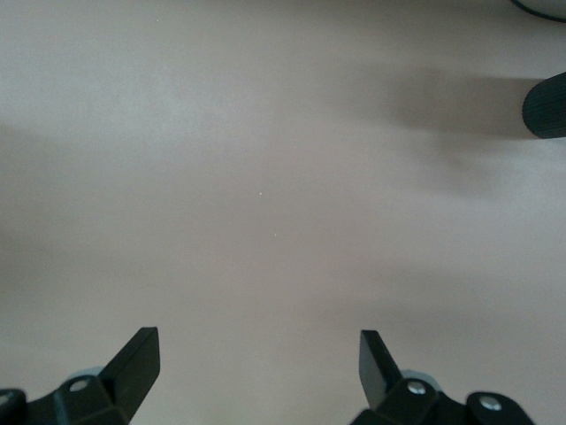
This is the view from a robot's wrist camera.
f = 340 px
**I need the actual distance from the point at (397, 240) to the point at (54, 403), not the on-screen one. Roughly is fine.**
22 inches.

**Estimate the distance between the camera and the point at (87, 224). Roughly is fine.**
24 inches.

**What's the distance between the point at (22, 384) and the point at (198, 193)? Roughly is fine.**
20 inches.

**how far away is the point at (445, 19) from the point at (87, 224)
Roughly is fine.**
28 inches.

**Range to the point at (54, 403)? Roughly is fine.**
4 inches.

**Is the separation between the point at (22, 384) and the camera under 60 inches? Return a boolean.**
True

